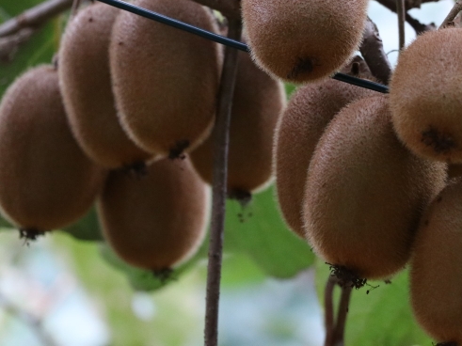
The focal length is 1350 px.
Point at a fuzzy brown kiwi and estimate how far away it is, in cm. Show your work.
Position in the image: (367, 193)
Endpoints: (363, 277), (371, 97)
Size in the image = sqrt((371 - 363)^2 + (277 - 97)^2) = 180 px
True size ≈ 6.0 cm
Depth = focal length * true size / size in the image = 1350 * 6.0 / 180 = 45.0 cm
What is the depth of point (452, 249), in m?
0.432
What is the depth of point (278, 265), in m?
0.788
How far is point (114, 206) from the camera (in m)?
0.621
